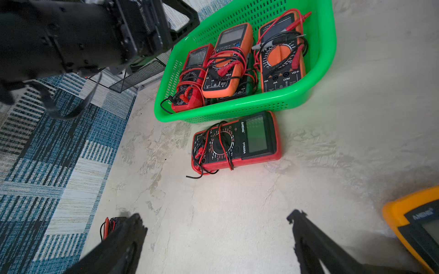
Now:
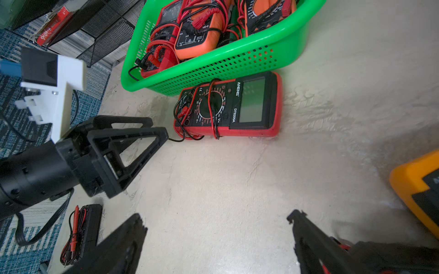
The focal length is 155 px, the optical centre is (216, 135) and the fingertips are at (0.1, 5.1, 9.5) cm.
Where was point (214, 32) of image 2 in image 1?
[235, 79]
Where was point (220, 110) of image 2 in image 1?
[231, 145]
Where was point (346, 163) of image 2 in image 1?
[347, 195]
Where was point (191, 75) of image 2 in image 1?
[216, 116]
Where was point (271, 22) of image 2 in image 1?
[283, 72]
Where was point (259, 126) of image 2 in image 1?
[266, 153]
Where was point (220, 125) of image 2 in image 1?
[233, 158]
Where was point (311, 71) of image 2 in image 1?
[317, 113]
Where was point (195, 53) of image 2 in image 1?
[219, 94]
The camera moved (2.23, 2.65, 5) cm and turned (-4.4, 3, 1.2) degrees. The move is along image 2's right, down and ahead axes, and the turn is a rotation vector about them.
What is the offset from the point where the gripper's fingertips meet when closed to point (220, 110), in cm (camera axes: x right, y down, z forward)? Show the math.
Match in image 1: (231, 145)
Lens distortion: small, but non-square pixels can throw off triangulation
Depth by eye ≈ 24.3 cm
Right of the camera ≈ 0.6 cm
Down from the camera ≈ -3.7 cm
From the fingertips = (right, down, depth) − fingertips = (0.6, -3.7, 24.3) − (0.1, 5.1, 9.5) = (0.5, -8.8, 14.8) cm
Would closing now pinch that exact spot? no
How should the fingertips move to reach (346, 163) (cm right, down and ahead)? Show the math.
Match in image 1: (347, 195)
Lens distortion: small
Corrected for the turn = (347, 195) rotated by (4.4, -3, -1.2) degrees = (332, 177)
Parallax in x = 332 − 346 = -14 px
Pixels from centre = 332 − 216 = 116 px
Depth = (focal length × move right − pixels from centre × move ahead) ÷ parallax = (155 × 2.23 − 116 × 5) ÷ (-14) = (345.65 − 580) ÷ (-14) = -234.35 ÷ (-14) = 16.7 cm
Right of the camera ≈ 14.0 cm
Down from the camera ≈ 2.8 cm
From the fingertips = (right, down, depth) − fingertips = (14.0, 2.8, 16.7) − (0.1, 5.1, 9.5) = (13.9, -2.3, 7.2) cm
Would closing now pinch that exact spot? no
